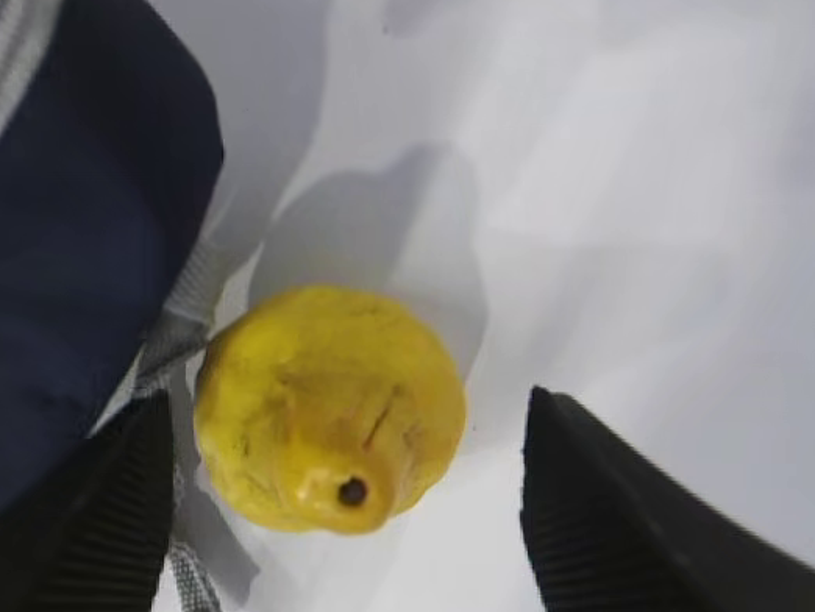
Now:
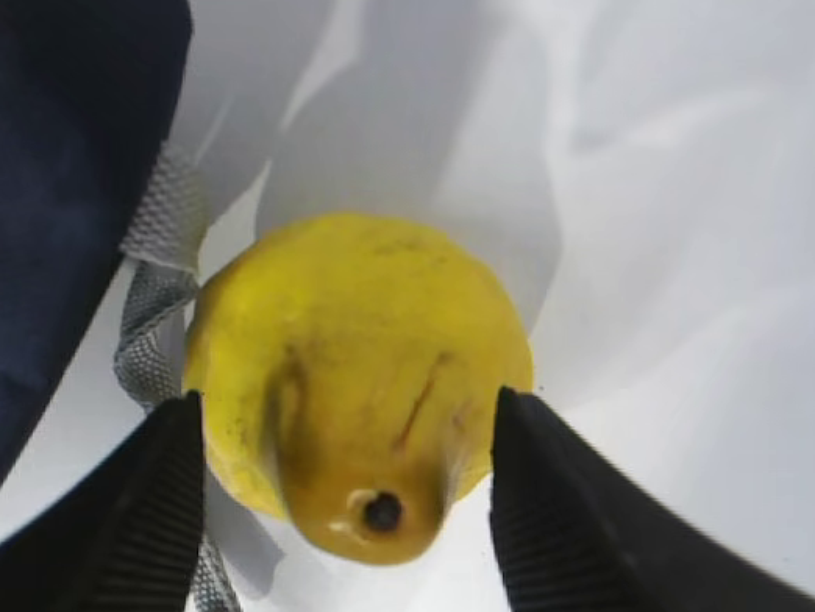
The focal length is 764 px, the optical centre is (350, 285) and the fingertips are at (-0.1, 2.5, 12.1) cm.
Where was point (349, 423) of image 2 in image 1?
[328, 431]
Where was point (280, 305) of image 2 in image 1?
[274, 351]
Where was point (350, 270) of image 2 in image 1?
[328, 326]
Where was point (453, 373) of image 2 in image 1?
[404, 403]
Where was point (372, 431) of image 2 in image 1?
[345, 437]
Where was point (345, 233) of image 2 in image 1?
[325, 299]
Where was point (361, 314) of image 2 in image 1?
[337, 357]
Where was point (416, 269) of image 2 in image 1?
[377, 326]
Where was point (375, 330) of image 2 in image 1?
[347, 368]
